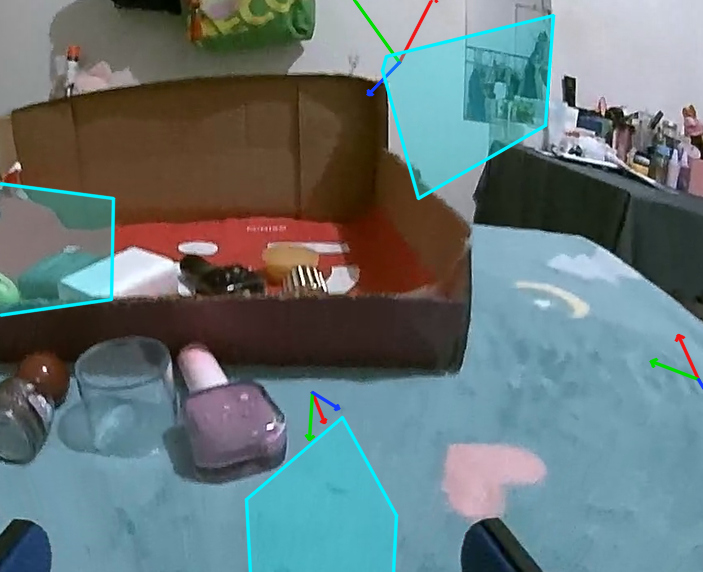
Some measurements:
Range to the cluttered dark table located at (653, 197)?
0.894 meters

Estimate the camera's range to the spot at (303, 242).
0.413 meters

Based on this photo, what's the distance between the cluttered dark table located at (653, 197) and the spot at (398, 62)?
0.788 meters

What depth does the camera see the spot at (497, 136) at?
1.464 meters

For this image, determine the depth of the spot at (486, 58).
1.372 meters

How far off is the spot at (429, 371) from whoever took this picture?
0.245 meters

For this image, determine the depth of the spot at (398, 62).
1.347 meters

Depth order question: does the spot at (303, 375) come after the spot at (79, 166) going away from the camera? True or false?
false

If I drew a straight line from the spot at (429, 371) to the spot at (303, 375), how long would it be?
0.063 meters

